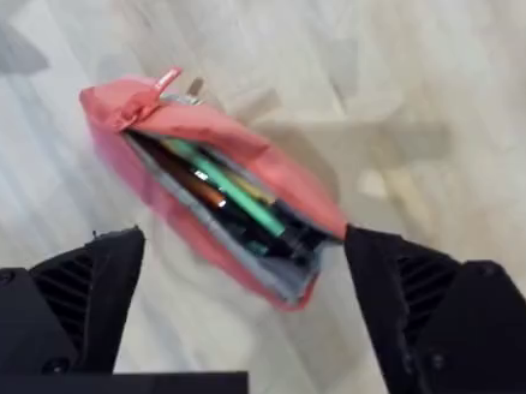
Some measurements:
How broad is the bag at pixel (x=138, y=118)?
approximately 9.2 cm
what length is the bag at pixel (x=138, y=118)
approximately 21.8 cm
